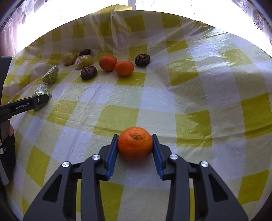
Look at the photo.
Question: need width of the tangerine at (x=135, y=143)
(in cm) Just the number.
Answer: 4

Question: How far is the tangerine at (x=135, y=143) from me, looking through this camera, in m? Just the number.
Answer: 0.10

